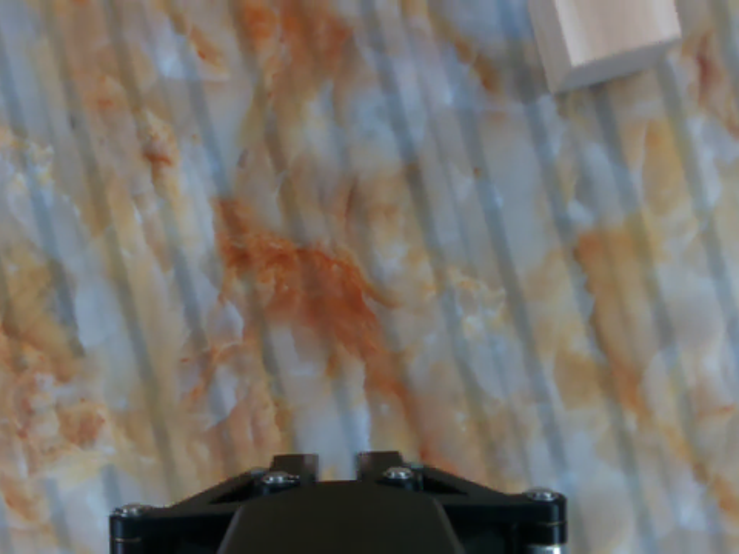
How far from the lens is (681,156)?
0.431 meters

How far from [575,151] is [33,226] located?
35.1 centimetres

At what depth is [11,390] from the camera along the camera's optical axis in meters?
0.451

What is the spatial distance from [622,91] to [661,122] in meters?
0.030

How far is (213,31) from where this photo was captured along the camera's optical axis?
447 millimetres

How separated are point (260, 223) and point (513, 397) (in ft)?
0.633

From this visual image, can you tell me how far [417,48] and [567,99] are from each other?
9.7 centimetres

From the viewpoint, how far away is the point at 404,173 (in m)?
0.440

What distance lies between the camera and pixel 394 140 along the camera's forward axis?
440 millimetres

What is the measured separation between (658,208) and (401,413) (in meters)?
0.201

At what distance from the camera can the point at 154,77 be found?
17.66 inches

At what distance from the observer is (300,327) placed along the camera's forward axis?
44.2cm

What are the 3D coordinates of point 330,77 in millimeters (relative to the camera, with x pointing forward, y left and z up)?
(442, 25, 126)

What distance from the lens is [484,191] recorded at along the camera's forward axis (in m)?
0.437

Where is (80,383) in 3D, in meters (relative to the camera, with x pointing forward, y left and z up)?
(0.449, 0.189, -0.070)

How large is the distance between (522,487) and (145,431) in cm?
24.2

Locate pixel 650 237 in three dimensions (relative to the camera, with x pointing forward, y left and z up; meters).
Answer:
(0.431, -0.170, 0.024)

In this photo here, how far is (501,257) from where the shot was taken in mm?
436
